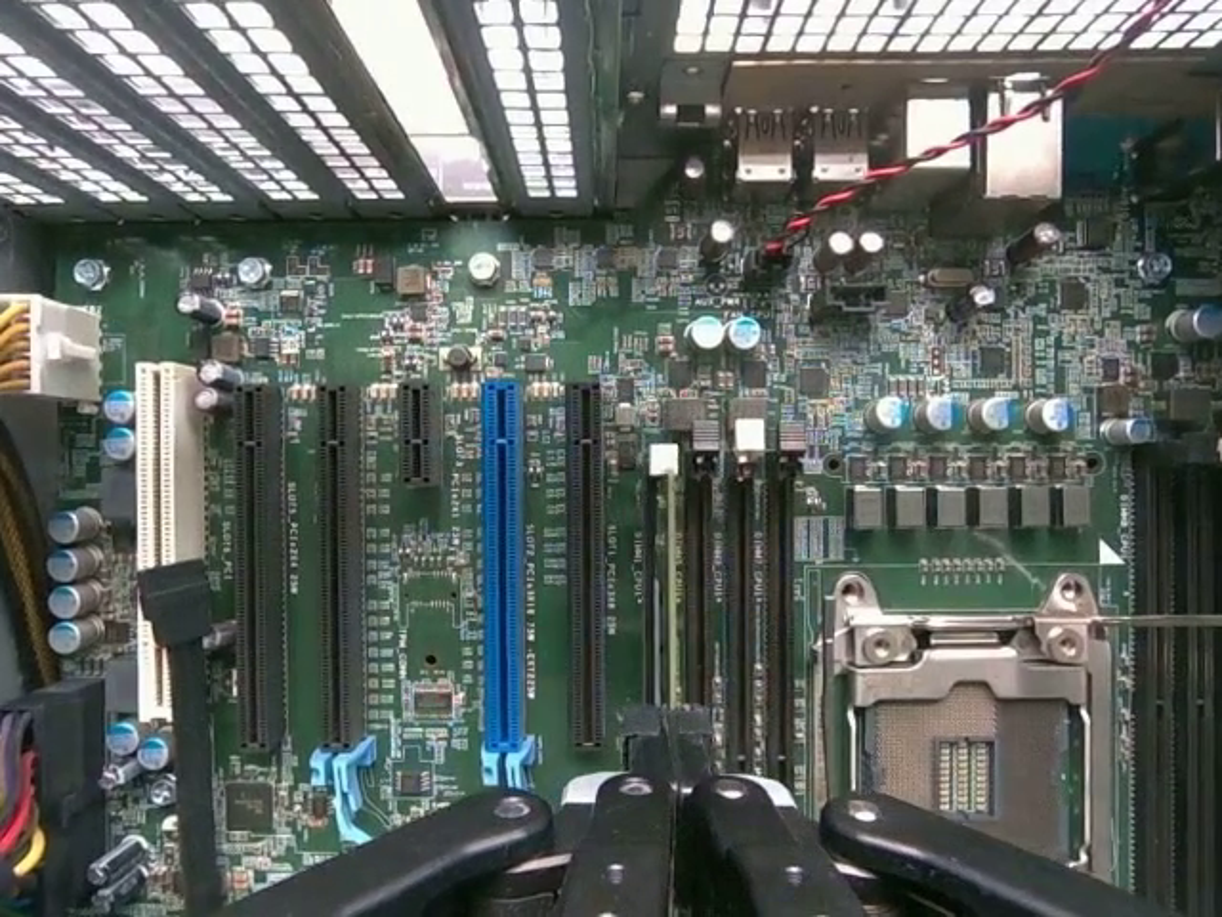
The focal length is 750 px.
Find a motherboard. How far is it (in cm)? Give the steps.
Location: (510, 482)
Opposite edges: (71, 569), (1134, 536)
Apparent span = sqrt((1134 - 71)^2 + (569 - 536)^2) = 1064 px
Actual span ≈ 26.8 cm
Depth = focal length * actual span / apparent span = 750 * 26.8 / 1064 = 18.9 cm
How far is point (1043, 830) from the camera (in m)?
0.188
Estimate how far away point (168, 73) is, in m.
0.120
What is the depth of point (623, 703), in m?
0.190
